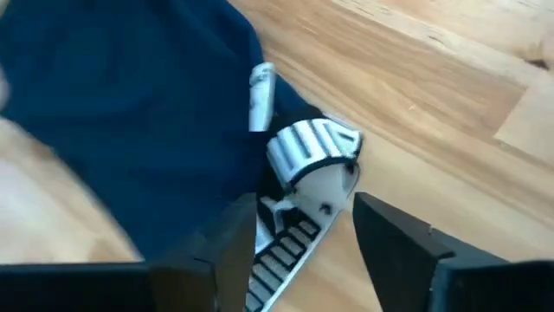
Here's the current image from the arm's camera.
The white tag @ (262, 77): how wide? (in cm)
1.6cm
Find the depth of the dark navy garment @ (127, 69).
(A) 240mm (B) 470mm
A
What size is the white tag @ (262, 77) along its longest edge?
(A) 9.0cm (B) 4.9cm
B
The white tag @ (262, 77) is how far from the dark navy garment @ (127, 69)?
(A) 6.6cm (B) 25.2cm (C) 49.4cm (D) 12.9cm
D
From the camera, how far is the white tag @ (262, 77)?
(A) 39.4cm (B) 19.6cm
B
